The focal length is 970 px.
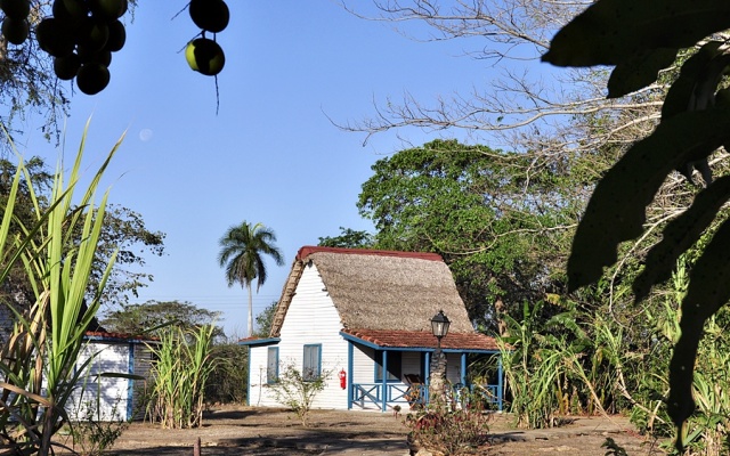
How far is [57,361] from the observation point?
11.9ft

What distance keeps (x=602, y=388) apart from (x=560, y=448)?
29.1ft

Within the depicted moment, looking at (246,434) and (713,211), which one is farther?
(246,434)

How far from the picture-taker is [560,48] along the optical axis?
0.73m

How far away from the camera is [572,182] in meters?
15.5

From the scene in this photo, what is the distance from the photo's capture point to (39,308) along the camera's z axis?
3.91 m

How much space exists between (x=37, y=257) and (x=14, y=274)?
21.7 meters

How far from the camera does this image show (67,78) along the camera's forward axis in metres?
1.52

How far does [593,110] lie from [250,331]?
4920cm

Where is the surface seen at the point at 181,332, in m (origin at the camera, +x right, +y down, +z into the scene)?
(-3.18, 1.82, 16.80)

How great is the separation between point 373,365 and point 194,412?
1030 centimetres

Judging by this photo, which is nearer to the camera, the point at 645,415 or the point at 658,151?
the point at 658,151

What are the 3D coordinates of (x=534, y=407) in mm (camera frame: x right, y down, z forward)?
(3259, 3456, 18578)

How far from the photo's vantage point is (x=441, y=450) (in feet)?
42.1

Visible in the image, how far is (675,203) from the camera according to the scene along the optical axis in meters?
13.0

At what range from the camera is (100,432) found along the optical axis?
10.3 meters

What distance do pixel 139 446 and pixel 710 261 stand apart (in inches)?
586

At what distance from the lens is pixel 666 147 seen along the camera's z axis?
80 cm

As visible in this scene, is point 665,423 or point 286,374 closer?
point 665,423

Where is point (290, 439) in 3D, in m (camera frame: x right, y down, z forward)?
(-1.29, 3.65, 16.67)

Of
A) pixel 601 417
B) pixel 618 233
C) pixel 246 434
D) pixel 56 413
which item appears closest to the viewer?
pixel 618 233

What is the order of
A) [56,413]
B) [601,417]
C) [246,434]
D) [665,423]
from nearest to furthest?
[56,413], [665,423], [246,434], [601,417]

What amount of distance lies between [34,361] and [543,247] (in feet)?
48.1
